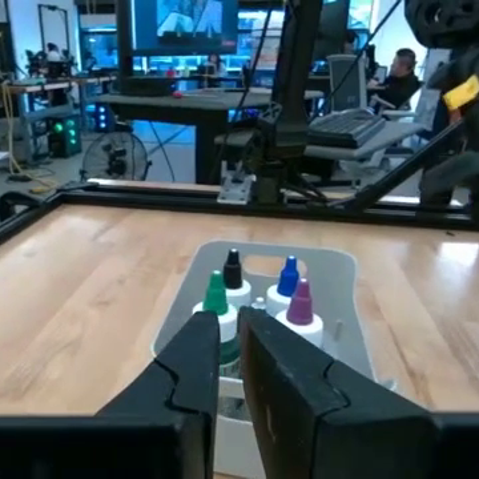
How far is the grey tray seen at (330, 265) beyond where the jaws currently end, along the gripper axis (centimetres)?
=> 25.8 centimetres ahead.
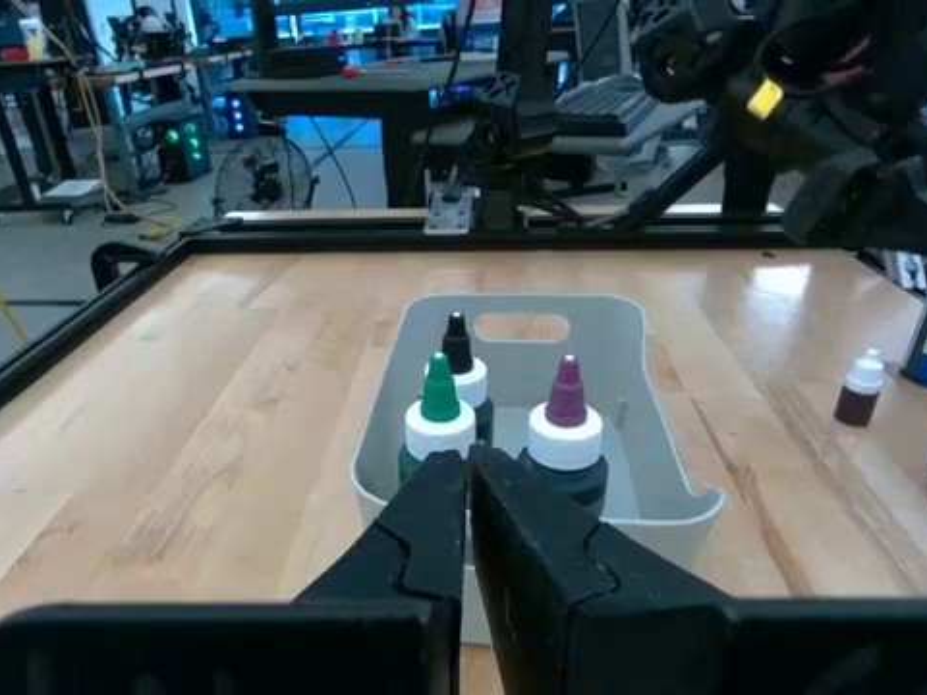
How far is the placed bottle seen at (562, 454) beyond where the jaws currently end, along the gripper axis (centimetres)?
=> 11.2 centimetres ahead.
